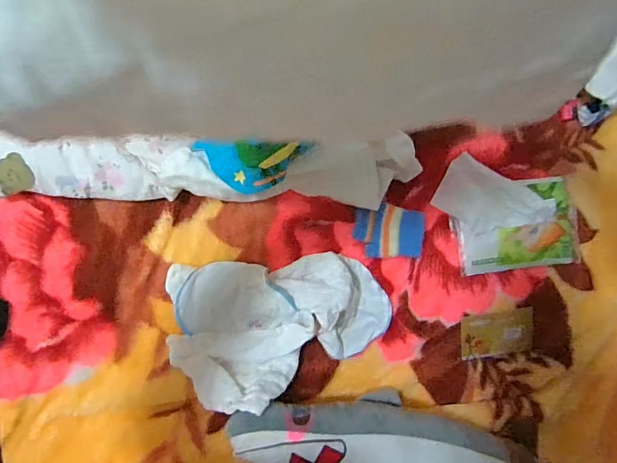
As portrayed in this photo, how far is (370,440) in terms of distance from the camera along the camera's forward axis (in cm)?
43.8

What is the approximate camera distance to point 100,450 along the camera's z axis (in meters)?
0.471

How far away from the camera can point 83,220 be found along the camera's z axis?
0.470m

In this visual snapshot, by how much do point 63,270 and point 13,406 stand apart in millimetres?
155

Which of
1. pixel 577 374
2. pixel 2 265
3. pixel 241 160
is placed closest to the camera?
pixel 241 160

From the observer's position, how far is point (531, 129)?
1.685 ft

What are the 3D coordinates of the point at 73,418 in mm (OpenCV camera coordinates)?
(-256, 204, 475)

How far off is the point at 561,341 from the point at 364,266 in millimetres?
251

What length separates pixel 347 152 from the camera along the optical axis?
477 mm

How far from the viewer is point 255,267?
45.4 cm

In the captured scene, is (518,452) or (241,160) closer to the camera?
(241,160)

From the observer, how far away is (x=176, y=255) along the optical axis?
1.563 ft

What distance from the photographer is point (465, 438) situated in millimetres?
461

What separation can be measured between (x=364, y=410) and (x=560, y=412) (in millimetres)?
283

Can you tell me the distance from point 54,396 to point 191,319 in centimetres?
17.6

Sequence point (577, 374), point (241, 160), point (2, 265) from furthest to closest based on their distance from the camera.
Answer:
point (577, 374) → point (2, 265) → point (241, 160)

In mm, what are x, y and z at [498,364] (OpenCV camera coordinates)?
(227, 159, 521)

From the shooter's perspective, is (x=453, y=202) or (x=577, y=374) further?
(x=577, y=374)

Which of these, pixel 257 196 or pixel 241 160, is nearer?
pixel 241 160

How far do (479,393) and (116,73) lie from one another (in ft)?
1.763

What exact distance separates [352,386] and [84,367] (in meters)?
0.304

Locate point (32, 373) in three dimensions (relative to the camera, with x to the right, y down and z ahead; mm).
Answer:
(-306, 157, 483)

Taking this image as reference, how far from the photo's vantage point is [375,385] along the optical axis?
517 millimetres
